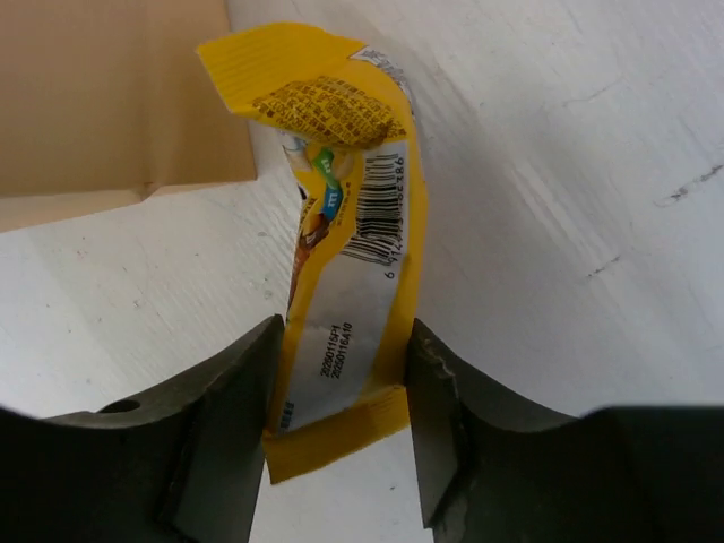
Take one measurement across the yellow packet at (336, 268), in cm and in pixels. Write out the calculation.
Actual size: about 11.0 cm
Edge pixels: (296, 23), (366, 444)
Apparent size = sqrt((366 - 296)^2 + (444 - 23)^2) = 427 px
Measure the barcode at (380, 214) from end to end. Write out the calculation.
Actual size: about 2.6 cm
Edge pixels: (368, 260), (397, 153)
Apparent size = sqrt((397 - 368)^2 + (260 - 153)^2) = 111 px
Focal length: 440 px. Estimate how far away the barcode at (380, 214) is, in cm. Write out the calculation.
Depth = focal length * actual size / apparent size = 440 * 2.6 / 111 = 10.3 cm
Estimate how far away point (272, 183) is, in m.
0.153
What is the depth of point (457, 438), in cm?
7.0
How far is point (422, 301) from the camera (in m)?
0.153
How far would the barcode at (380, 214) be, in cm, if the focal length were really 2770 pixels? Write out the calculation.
Depth = focal length * actual size / apparent size = 2770 * 2.6 / 111 = 64.9 cm
